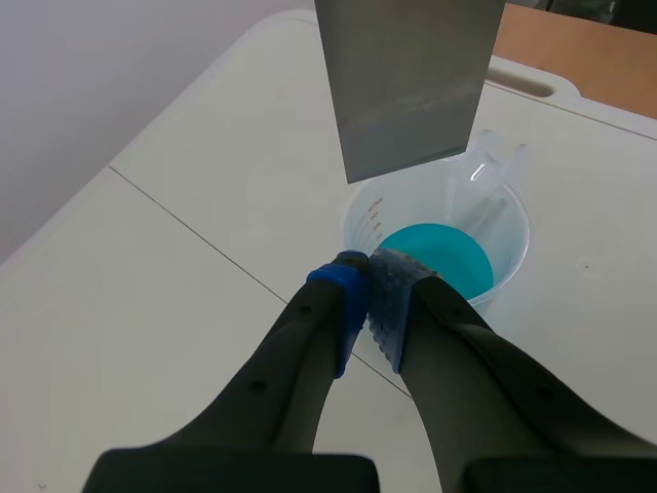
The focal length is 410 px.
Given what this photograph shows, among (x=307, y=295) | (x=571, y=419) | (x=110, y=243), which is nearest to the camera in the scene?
(x=571, y=419)

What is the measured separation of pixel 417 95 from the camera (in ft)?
0.39

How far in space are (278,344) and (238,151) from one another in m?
0.34

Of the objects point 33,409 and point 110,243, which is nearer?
point 33,409

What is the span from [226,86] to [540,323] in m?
0.38

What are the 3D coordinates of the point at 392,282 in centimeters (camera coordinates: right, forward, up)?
(1.7, 11.4, -0.8)

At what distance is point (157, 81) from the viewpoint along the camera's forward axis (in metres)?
0.53

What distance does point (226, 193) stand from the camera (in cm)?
36.6

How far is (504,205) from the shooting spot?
0.772 ft

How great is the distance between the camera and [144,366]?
30.7cm

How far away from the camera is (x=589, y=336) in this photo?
0.25 metres

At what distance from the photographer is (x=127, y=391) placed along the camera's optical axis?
0.30 meters

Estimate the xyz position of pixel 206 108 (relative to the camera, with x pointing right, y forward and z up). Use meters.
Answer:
(-0.131, 0.424, 0.154)

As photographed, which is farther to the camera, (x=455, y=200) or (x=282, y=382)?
(x=455, y=200)

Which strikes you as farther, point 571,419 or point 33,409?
point 33,409

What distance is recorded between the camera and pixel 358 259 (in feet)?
0.42

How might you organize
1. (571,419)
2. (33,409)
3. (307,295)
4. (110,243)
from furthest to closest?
(110,243) → (33,409) → (307,295) → (571,419)

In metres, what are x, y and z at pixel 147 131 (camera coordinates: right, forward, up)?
(-0.196, 0.428, 0.130)

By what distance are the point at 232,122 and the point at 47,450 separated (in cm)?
31.7

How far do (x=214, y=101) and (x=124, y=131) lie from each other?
18.8 cm

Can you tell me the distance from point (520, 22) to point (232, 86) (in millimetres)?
524

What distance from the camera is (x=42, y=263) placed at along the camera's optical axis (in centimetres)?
37.7

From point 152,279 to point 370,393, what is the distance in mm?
206
